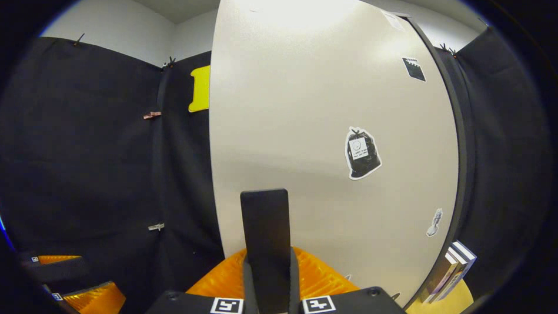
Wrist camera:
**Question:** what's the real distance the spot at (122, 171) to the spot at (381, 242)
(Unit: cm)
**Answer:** That's roughly 107.3 cm.

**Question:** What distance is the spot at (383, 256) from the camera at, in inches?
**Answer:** It's about 5.1 in away.

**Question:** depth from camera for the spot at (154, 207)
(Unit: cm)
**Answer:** 79.1 cm from the camera.

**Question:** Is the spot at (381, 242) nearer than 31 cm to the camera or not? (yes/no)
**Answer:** Yes.

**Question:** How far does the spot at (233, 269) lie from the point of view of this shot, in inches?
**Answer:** 3.9 in, roughly.

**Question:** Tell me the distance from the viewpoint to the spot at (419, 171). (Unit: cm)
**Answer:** Depth: 13.5 cm.

